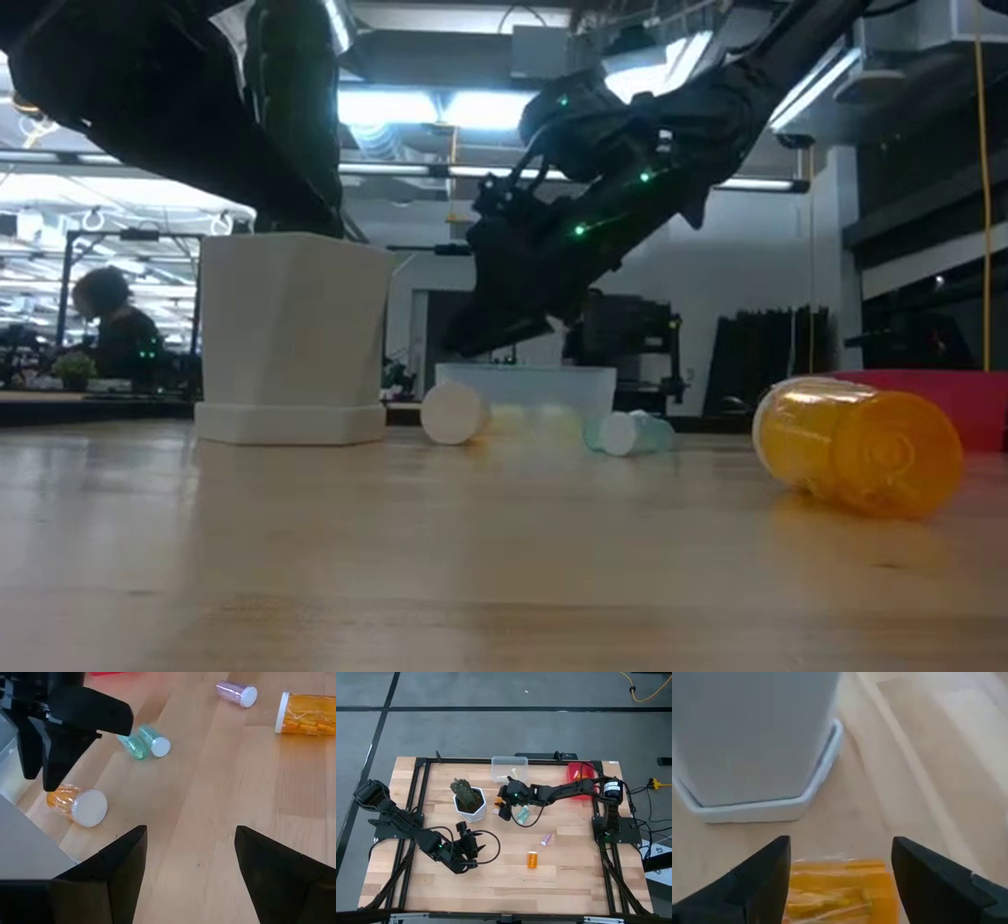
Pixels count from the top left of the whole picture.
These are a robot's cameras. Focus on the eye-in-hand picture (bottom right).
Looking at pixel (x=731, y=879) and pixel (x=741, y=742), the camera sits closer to pixel (x=731, y=879).
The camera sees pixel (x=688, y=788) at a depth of 147 millimetres.
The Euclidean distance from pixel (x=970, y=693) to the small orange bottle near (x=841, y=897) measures 233 millimetres.
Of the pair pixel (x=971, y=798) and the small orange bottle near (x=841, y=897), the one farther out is pixel (x=971, y=798).
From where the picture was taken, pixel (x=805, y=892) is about 126 millimetres away.
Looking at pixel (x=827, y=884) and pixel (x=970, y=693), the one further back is pixel (x=970, y=693).
